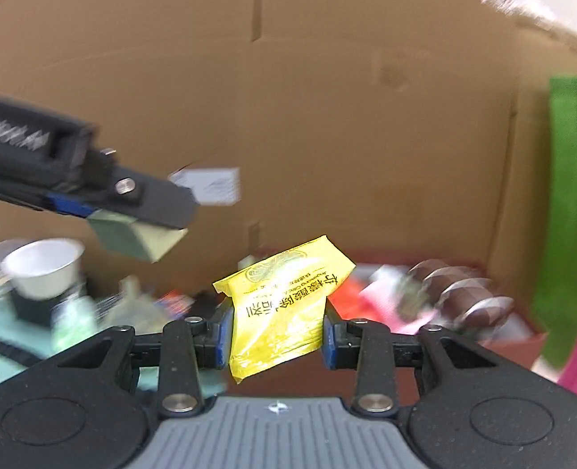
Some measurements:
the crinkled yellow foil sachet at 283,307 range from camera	127 millimeters
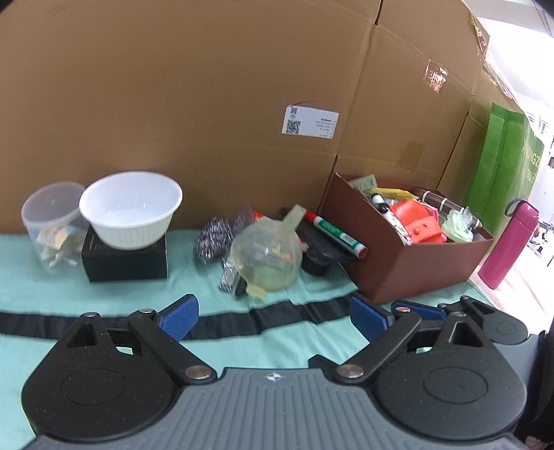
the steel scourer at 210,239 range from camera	305 millimeters
